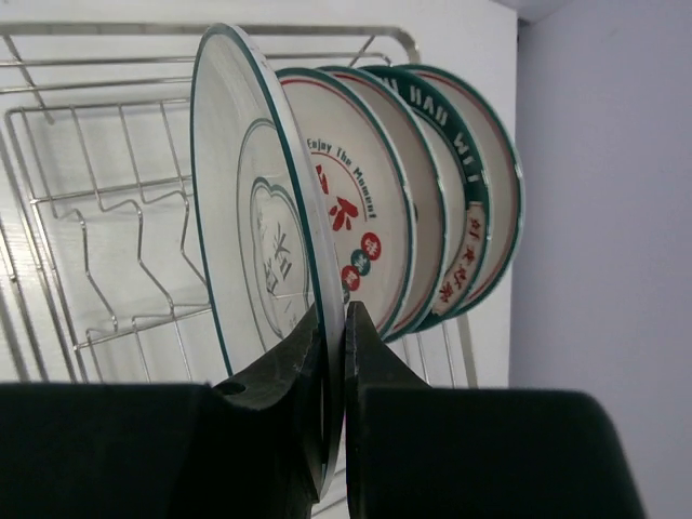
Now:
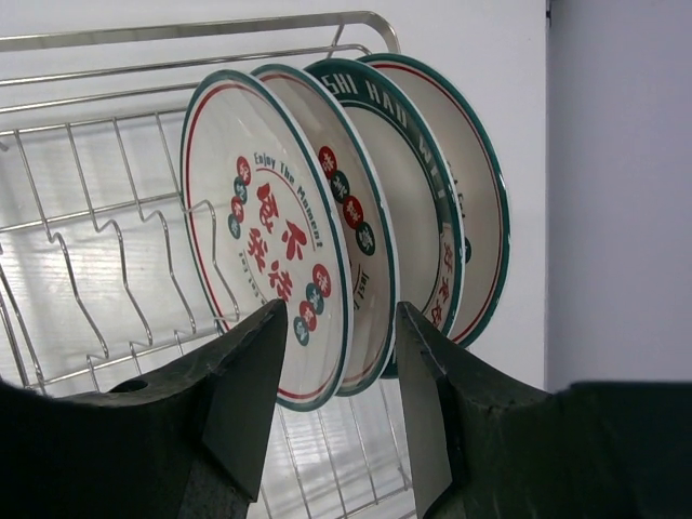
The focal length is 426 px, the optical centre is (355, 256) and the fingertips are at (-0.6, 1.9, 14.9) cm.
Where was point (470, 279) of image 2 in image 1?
[493, 247]
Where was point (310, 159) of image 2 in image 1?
[389, 145]
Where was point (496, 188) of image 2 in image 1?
[512, 177]
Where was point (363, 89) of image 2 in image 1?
[406, 92]
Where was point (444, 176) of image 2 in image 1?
[479, 165]
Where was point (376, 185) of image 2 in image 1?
[436, 167]
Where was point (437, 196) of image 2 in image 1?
[467, 180]
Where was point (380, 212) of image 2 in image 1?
[437, 189]
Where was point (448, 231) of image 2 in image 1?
[476, 208]
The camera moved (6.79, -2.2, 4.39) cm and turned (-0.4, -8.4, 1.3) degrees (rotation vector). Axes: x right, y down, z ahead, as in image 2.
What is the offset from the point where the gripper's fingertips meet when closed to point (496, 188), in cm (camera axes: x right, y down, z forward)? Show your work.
Match in image 1: (512, 177)
Lens distortion: small
Without the rotation = (512, 177) rotated by (0.4, 8.4, -1.3) degrees = (586, 164)
Disparity in x = 586 - 496 = 90 px
Pixels from centre = 586 - 355 = 231 px
Depth = (focal length * move right - pixels from centre * move ahead) / disparity = (426 * 6.79 - 231 * 4.39) / 90 = (2892.54 - 1014.09) / 90 = 1878.45 / 90 = 20.9 cm
Right of the camera = (x - centre x) * depth / focal length = (496 - 355) * 20.9 / 426 = 6.9 cm
Down from the camera = (y - centre y) * depth / focal length = (188 - 256) * 20.9 / 426 = -3.3 cm
Offset = (right, down, depth) - fingertips = (6.9, -3.3, 20.9) - (-0.6, 1.9, 14.9) = (7.5, -5.2, 6.0) cm
Between the fingers? no
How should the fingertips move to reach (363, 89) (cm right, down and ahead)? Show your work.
Match in image 1: (406, 92)
Lens distortion: small
Without the rotation = (406, 92) rotated by (0.4, 8.4, -1.3) degrees = (467, 82)
Disparity in x = 467 - 363 = 104 px
Pixels from centre = 467 - 355 = 112 px
Depth = (focal length * move right - pixels from centre * move ahead) / disparity = (426 * 6.79 - 112 * 4.39) / 104 = (2892.54 - 491.68) / 104 = 2400.86 / 104 = 23.1 cm
Right of the camera = (x - centre x) * depth / focal length = (363 - 355) * 23.1 / 426 = 0.4 cm
Down from the camera = (y - centre y) * depth / focal length = (89 - 256) * 23.1 / 426 = -9.1 cm
Offset = (right, down, depth) - fingertips = (0.4, -9.1, 23.1) - (-0.6, 1.9, 14.9) = (1.0, -11.0, 8.2) cm
Between the fingers? no
